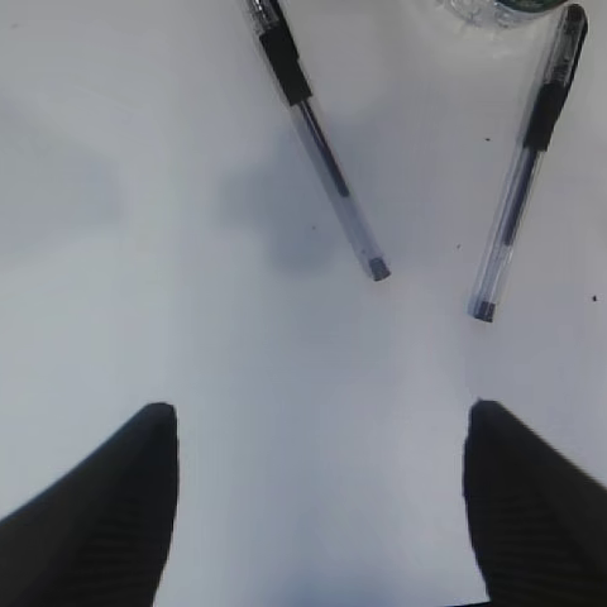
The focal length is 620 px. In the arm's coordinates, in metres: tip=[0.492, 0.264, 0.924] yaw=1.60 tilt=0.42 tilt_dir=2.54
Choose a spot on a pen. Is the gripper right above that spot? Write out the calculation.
Pen: pixel (573, 25)
Going straight down, the gripper lands at: (230, 345)
Gap right in the picture ≈ 0.156 m
Gap up in the picture ≈ 0.145 m
Picture right, in the arm's axes = (cos(yaw), sin(yaw)) = (cos(1.60), sin(1.60)) = (-0.029, 1.000)
Picture up, in the arm's axes = (-sin(yaw), cos(yaw)) = (-1.000, -0.029)
Move = gap right × picture right + gap up × picture up = 0.156 × (-0.029, 1.000) + 0.145 × (-1.000, -0.029) = (-0.150, 0.152) m
New position = tip + move = (0.492, 0.264) + (-0.150, 0.152) = (0.342, 0.416) m
Distance to move = √((-0.150)² + 0.152²) = 0.214 m
Lined up (within 0.02 m)? 0.214 ≥ 0.02, so no
